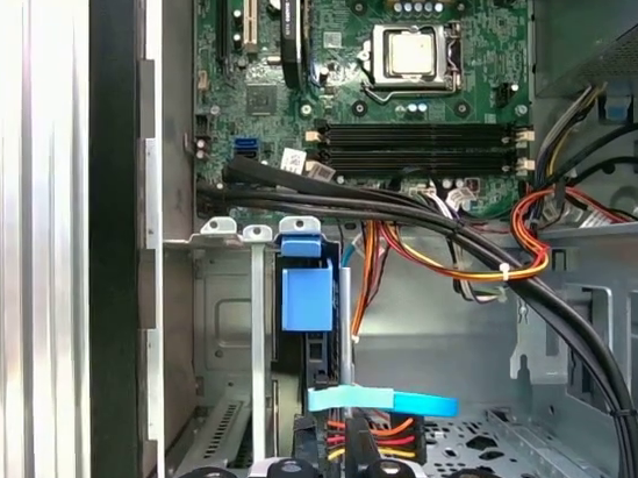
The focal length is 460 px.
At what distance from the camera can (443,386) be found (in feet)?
1.144

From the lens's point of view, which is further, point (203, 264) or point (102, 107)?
point (203, 264)

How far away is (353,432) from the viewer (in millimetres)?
137

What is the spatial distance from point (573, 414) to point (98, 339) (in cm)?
28.4

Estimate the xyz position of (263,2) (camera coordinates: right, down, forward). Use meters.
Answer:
(-0.041, -0.172, 0.339)

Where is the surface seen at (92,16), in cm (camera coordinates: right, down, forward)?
(-8.8, -8.6, 17.7)

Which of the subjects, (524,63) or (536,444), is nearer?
(536,444)

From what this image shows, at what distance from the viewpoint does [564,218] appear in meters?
0.329

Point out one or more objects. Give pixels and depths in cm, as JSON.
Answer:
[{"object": "cage", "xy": [222, 318], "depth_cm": 34.2}]

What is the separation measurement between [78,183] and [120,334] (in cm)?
21.9

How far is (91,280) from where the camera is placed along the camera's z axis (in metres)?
0.173

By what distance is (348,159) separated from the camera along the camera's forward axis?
0.332m

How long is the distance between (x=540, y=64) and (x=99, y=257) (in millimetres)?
332

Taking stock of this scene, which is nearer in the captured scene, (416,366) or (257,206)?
(257,206)

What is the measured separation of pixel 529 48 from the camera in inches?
13.75

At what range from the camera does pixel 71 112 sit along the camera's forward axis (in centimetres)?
34.8

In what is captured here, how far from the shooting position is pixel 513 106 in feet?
1.131

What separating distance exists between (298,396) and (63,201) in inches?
10.13
